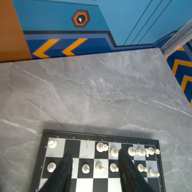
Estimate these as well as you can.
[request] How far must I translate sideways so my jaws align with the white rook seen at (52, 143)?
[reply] 92 mm left.
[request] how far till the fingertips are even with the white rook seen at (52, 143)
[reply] 102 mm.
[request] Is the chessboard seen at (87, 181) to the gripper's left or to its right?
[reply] Left.
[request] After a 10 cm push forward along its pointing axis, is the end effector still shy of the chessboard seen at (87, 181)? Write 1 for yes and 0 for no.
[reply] 0
